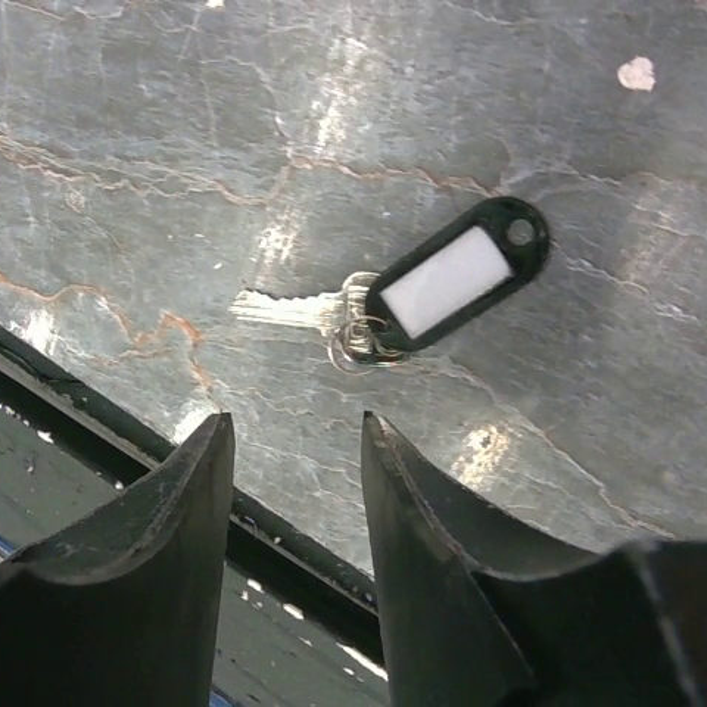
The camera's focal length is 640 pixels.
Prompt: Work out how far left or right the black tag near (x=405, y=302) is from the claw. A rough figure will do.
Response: 28 mm to the right

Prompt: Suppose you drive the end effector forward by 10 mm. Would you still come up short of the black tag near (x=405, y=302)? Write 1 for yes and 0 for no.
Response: 1

